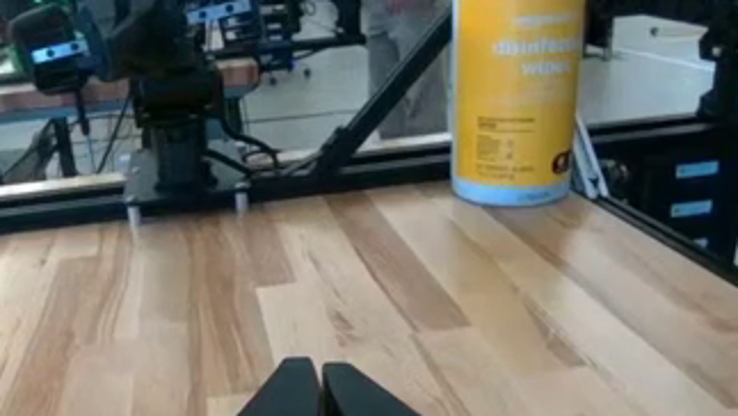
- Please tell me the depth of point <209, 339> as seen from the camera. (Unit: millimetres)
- 495 mm
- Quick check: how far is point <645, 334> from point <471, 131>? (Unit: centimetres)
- 29 cm
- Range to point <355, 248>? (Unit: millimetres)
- 643 mm
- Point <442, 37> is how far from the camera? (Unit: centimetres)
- 76 cm
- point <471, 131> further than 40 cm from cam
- yes
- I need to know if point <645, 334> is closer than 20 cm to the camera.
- no
